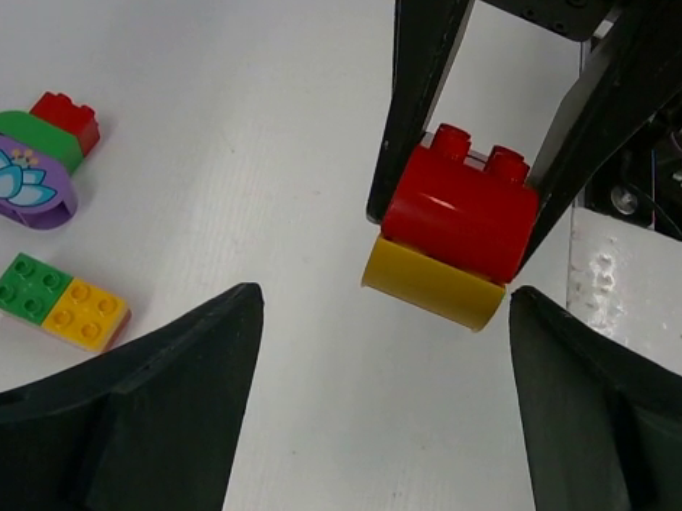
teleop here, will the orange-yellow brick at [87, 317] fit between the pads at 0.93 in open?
no
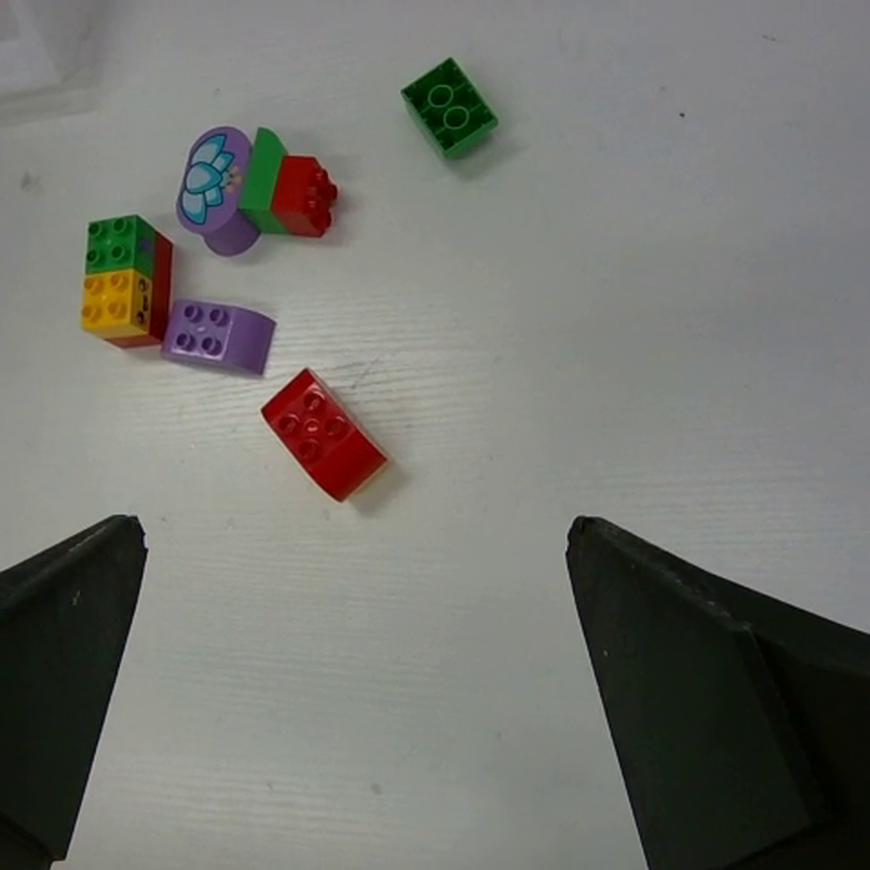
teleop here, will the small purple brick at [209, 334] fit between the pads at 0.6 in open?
no
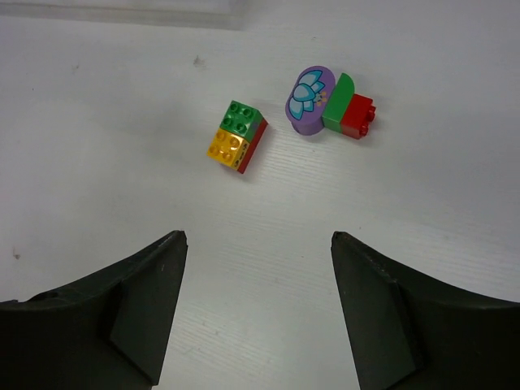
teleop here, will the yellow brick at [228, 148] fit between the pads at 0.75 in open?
no
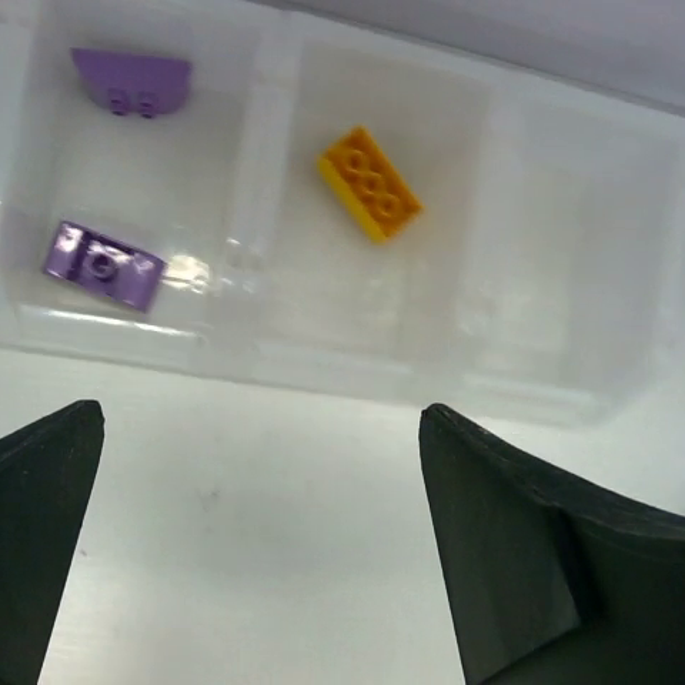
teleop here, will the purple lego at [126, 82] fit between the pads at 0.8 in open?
no
